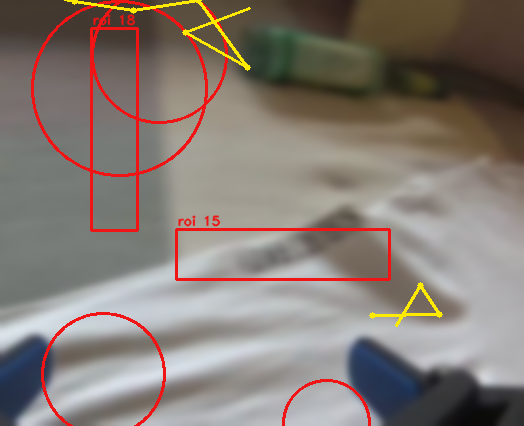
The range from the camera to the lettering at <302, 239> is 26.9 centimetres.
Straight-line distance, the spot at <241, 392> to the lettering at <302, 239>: 10.5 centimetres.
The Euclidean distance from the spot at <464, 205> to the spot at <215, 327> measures 23.3 centimetres.
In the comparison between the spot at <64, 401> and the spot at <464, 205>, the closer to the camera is the spot at <64, 401>.
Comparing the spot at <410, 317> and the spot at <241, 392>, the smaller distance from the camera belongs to the spot at <241, 392>.
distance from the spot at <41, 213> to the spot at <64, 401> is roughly 11.3 centimetres
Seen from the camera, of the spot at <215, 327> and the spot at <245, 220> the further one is the spot at <245, 220>.
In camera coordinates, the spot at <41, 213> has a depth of 23.4 centimetres.
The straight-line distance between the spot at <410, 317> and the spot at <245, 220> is 11.0 centimetres.
